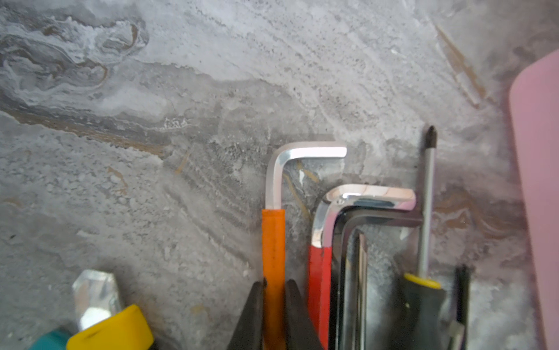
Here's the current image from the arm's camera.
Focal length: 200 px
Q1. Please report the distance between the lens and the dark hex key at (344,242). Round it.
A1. approx. 10 centimeters

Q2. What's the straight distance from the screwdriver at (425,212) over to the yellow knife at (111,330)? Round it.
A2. approx. 16 centimeters

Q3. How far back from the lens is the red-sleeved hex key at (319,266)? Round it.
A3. approx. 9 centimeters

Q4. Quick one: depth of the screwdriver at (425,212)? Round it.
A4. approx. 10 centimeters

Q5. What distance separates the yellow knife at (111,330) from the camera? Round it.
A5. approx. 8 centimeters

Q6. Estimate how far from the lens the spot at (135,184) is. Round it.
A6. approx. 10 centimeters

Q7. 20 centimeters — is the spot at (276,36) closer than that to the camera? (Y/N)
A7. Y

